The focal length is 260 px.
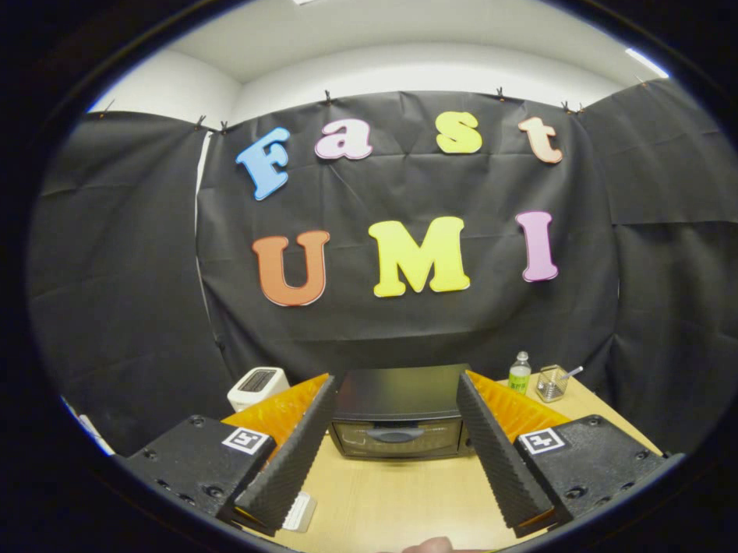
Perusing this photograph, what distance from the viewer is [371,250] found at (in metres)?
0.931

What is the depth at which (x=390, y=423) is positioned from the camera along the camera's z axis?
0.386 m

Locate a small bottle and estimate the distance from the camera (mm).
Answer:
(519,373), 525 mm

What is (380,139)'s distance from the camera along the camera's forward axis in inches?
36.86

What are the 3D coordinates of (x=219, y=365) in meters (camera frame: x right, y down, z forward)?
(-0.678, 0.435, 0.926)

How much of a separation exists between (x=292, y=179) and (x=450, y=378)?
1.001m

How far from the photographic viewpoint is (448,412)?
385 mm

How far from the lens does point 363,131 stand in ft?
3.099

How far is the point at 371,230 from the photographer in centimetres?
93.4

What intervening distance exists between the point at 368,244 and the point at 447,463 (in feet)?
2.719

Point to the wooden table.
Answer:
[393,502]

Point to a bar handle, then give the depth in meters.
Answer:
[393, 435], 0.376 meters

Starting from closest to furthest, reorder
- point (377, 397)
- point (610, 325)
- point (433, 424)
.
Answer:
point (433, 424) → point (377, 397) → point (610, 325)

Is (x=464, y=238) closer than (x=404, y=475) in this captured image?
No

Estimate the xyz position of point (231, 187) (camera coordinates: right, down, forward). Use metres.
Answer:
(-0.643, -0.470, 0.989)

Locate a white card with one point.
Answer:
(300, 512)

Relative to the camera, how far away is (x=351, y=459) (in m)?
0.454

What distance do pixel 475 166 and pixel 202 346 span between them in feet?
4.670

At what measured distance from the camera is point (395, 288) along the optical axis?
912 mm

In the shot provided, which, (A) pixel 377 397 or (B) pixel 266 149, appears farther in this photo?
(B) pixel 266 149

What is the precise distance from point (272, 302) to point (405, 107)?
1.147 meters

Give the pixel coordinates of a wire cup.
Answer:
(552, 383)

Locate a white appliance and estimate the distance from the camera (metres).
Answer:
(257, 385), 0.582 metres
